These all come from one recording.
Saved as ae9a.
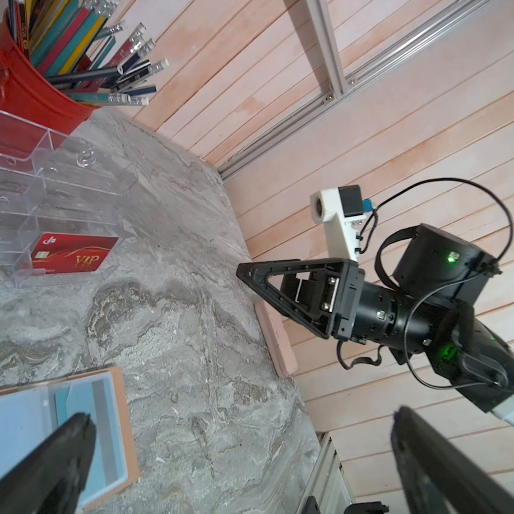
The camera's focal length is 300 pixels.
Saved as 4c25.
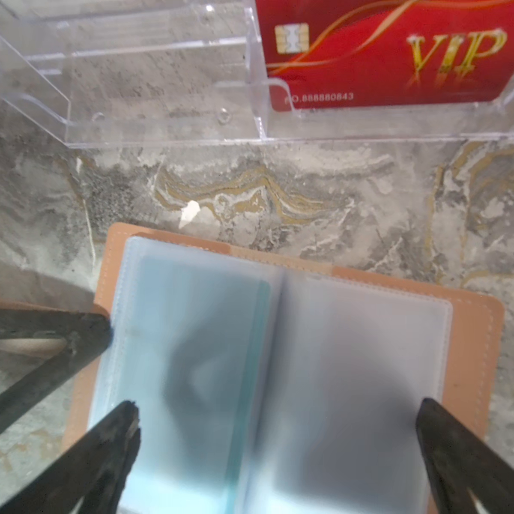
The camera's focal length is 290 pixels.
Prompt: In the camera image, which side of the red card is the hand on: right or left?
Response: left

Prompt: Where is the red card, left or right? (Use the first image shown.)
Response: left

